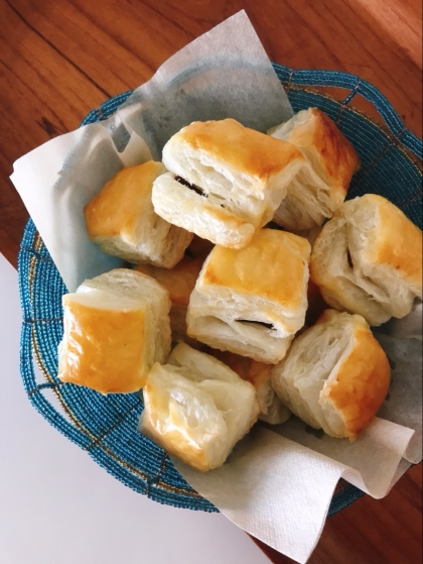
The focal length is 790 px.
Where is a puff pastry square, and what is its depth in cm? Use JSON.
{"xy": [223, 180], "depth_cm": 29.0}
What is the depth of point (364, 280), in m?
0.314
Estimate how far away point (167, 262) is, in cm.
32.0
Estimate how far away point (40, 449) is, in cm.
32.5
